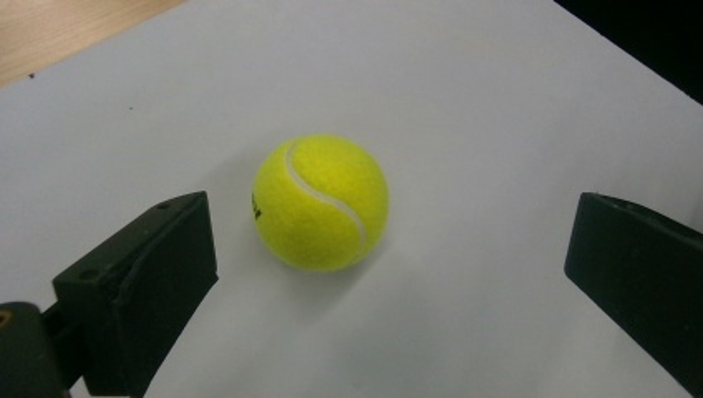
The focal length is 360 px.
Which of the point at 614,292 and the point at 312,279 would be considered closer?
the point at 614,292

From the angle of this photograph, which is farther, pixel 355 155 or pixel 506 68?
pixel 506 68

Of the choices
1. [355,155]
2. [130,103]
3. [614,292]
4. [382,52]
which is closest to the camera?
[614,292]

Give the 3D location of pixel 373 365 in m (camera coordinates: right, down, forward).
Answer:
(0.011, 0.086, 0.185)

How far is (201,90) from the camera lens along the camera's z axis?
0.226 meters

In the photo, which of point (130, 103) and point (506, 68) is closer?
point (130, 103)

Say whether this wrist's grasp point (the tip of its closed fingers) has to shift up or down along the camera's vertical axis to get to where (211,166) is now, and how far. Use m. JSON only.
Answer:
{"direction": "up", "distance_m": 0.021}

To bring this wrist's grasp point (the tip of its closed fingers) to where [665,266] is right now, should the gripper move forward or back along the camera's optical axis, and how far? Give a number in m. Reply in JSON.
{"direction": "back", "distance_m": 0.041}

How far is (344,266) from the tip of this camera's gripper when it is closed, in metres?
0.064

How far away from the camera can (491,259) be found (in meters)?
0.227

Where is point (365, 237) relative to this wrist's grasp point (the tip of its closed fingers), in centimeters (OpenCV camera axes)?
(-0.4, 1.5, 4.8)

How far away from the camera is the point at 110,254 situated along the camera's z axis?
0.063 m

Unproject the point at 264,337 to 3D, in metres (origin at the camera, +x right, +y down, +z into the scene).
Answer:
(-0.044, 0.069, 0.179)

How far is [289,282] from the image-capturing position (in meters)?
0.192

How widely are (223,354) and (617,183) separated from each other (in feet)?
0.990

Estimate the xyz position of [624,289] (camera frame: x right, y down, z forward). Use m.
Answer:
(0.060, 0.020, 0.079)

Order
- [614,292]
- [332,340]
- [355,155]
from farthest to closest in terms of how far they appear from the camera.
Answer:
[332,340], [355,155], [614,292]

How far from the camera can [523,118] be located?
0.928ft

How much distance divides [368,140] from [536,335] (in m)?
0.158

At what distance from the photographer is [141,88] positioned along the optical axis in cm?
21.7

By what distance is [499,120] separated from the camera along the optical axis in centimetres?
27.6

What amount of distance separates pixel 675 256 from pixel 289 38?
0.252 meters

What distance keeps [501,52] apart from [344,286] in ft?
0.805

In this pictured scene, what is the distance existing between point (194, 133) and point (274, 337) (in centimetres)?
12.6

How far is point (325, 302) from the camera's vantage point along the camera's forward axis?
0.192 meters

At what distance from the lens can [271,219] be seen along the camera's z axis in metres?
0.154

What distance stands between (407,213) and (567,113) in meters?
0.180
